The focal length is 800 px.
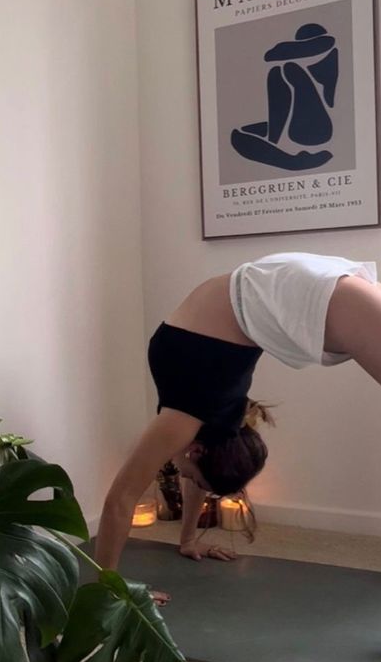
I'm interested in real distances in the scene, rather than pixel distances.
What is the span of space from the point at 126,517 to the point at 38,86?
89cm

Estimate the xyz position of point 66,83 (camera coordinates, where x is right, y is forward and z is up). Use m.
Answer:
(-0.24, 1.54, 0.47)

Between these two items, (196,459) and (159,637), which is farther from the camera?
(196,459)

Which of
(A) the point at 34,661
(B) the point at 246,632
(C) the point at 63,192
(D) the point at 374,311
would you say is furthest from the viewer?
(C) the point at 63,192

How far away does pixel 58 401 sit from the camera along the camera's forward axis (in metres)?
1.58

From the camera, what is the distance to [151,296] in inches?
54.0

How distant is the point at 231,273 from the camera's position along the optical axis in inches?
41.6

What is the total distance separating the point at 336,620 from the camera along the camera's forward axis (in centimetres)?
130

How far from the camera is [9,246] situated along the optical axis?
162cm

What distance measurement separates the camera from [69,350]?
1541mm

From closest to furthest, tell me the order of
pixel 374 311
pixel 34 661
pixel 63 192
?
pixel 374 311, pixel 34 661, pixel 63 192

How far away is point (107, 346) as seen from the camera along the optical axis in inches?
57.5

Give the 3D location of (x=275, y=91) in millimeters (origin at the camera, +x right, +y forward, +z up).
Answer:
(109, 1034, 307)

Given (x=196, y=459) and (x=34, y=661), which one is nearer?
(x=34, y=661)

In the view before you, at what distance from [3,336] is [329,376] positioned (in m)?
0.65

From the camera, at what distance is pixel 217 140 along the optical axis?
115 cm

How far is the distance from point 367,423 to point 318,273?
60 cm

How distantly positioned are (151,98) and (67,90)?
306 millimetres

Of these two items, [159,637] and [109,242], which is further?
[109,242]

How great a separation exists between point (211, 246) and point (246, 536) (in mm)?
669

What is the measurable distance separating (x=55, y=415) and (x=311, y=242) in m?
0.69

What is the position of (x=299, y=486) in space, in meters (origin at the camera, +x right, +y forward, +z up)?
(0.20, 1.44, -0.28)

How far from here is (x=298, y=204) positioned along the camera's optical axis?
1.10 metres
